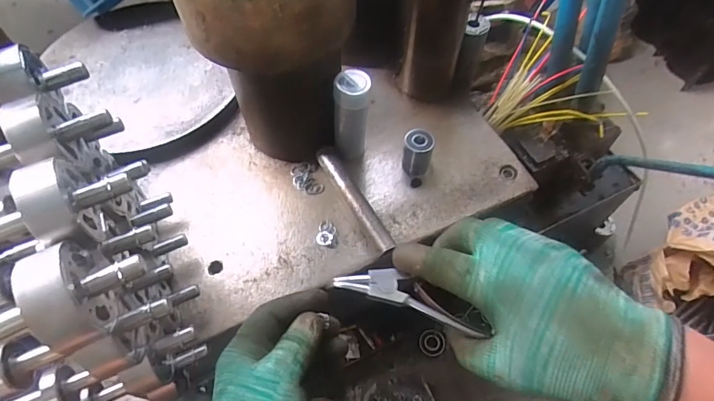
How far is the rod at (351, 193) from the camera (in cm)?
44.9
